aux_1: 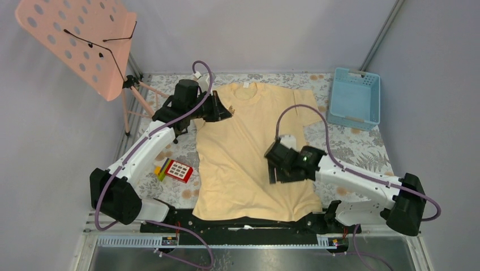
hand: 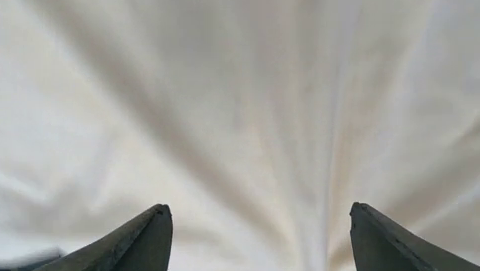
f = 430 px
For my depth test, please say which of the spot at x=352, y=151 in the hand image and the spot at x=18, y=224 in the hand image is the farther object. the spot at x=18, y=224 in the hand image
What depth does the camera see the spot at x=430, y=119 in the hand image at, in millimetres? 228 millimetres
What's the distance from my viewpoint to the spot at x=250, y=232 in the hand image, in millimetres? 269 millimetres
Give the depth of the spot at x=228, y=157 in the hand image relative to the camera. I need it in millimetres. 251 millimetres
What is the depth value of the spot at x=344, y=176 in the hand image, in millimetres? 247 millimetres
